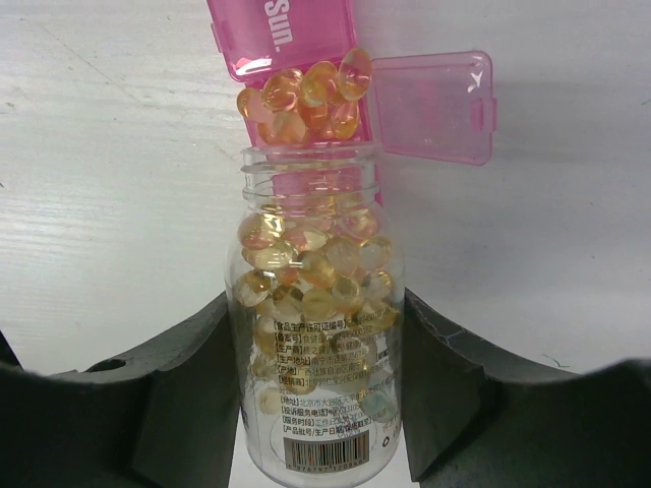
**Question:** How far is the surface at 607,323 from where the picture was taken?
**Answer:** 18.1 centimetres

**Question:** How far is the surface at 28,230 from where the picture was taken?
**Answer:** 18.8 centimetres

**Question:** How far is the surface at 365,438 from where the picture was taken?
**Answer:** 10.1 centimetres

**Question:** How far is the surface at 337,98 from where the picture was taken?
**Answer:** 11.6 centimetres

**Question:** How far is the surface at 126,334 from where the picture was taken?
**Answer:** 21.9 centimetres

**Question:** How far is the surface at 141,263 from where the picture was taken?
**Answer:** 19.1 centimetres

